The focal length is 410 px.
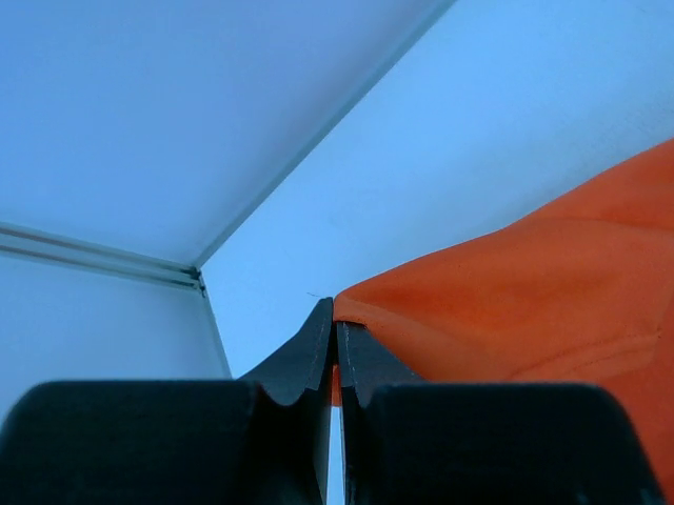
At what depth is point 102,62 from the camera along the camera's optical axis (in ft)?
1.253

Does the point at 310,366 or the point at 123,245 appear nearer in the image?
the point at 310,366

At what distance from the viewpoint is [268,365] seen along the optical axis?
87 mm

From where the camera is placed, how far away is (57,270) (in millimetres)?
508

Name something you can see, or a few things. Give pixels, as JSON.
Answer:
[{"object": "orange t-shirt", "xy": [526, 304]}]

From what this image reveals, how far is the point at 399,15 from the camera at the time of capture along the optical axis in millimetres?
463

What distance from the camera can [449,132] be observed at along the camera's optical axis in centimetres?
43.3

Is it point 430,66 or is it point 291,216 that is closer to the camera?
point 430,66

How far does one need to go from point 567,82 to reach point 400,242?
0.212 metres

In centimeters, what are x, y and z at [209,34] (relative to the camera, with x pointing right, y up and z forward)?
(-12.7, 22.0, 39.9)

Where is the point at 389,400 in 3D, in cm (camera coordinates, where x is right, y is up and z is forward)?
(0.4, -1.1, 3.3)

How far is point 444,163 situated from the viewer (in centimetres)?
42.8

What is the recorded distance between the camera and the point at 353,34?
46.1 centimetres

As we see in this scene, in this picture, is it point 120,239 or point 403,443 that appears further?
point 120,239

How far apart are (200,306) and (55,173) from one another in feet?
0.909

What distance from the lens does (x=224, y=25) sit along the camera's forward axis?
39.9cm

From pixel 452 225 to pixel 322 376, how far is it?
35.0 cm

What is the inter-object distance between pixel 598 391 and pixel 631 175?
0.280m
